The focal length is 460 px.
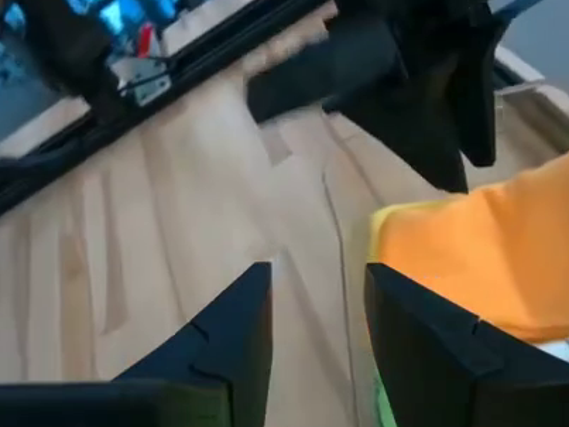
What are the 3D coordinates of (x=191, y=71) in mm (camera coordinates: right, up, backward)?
(-124, 189, -610)

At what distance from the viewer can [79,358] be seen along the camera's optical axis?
1.513ft

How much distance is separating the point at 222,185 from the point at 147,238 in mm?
101

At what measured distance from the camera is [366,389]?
33.4cm

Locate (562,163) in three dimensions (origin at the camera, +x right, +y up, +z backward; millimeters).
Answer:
(157, 28, -258)

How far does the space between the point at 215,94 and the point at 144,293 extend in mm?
270

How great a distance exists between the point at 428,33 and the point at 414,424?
0.167 m

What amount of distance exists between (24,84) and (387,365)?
9.973ft

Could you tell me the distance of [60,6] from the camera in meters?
0.477

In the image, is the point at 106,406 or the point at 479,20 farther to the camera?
the point at 479,20

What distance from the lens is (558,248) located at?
0.845 ft

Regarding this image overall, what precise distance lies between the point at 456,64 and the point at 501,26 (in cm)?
2.6

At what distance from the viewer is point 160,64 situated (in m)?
0.629

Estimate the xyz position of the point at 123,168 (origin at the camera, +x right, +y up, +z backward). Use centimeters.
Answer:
(-20.7, 5.8, -59.4)

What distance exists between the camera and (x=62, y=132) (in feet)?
2.170

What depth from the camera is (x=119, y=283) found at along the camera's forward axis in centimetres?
49.1

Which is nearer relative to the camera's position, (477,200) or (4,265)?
(477,200)

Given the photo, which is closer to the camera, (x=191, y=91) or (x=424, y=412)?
(x=424, y=412)

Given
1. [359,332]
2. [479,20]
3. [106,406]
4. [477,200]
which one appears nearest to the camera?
[106,406]

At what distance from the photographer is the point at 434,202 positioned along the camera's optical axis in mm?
316

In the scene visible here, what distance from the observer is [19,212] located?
644 mm

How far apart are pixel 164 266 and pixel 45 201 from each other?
266mm

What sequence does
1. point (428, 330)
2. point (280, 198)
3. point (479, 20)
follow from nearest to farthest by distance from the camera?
point (428, 330) < point (479, 20) < point (280, 198)
